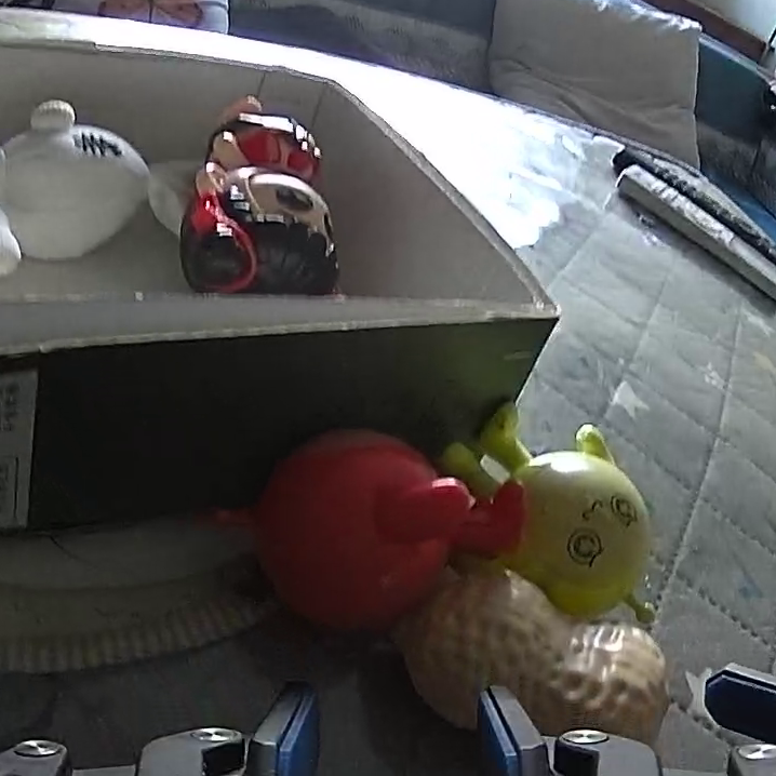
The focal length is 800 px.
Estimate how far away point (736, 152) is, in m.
2.07
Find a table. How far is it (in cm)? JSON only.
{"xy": [773, 441], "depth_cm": 38.4}
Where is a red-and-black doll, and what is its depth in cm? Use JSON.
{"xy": [259, 225], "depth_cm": 24.0}
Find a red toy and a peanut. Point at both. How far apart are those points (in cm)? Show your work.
Red toy: pixel (362, 527), depth: about 17.9 cm
Peanut: pixel (535, 652), depth: about 18.6 cm
Gap in the image plane: about 5.0 cm
Depth gap = 18.6 - 17.9 = 0.7 cm
Distance = sqrt(gap in the image plane^2 + depth gap^2) = sqrt(5.0^2 + 0.7^2) = 5.0 cm
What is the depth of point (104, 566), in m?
0.20
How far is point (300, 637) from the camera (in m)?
0.21
